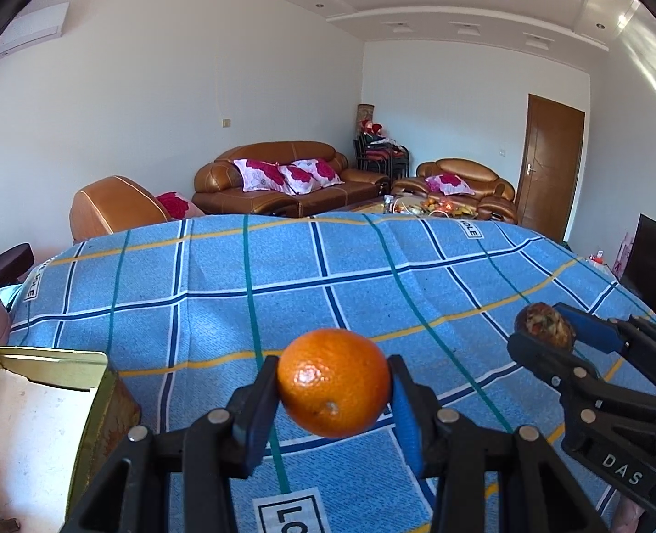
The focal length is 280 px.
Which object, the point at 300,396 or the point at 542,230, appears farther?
the point at 542,230

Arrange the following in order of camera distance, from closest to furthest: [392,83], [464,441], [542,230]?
1. [464,441]
2. [542,230]
3. [392,83]

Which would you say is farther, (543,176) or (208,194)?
(543,176)

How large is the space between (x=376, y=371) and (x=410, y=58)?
472.5 centimetres

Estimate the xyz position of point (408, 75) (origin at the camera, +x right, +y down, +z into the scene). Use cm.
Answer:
(119.4, -294.5, 343.1)

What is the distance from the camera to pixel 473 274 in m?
0.316

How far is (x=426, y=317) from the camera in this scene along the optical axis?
0.853 feet

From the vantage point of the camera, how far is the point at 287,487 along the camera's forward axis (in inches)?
4.65

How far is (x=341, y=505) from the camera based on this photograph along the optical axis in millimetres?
109

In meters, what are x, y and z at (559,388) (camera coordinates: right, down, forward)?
(0.104, 0.052, 0.085)

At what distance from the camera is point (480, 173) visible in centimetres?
314.2

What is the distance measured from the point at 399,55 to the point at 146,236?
15.388ft

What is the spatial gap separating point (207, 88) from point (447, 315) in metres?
2.829

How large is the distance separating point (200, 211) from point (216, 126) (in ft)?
3.820

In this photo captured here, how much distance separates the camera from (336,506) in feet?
0.357

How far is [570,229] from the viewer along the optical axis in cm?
291.2

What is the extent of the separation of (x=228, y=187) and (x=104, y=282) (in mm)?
2186

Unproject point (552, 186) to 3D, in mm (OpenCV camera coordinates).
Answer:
(3140, -1227, 2909)

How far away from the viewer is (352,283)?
29.0 centimetres

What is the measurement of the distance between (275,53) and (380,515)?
3581mm

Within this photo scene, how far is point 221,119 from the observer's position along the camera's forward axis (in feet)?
7.705

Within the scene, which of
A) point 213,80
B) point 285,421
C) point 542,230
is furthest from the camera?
point 542,230

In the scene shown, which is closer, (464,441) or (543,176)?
(464,441)
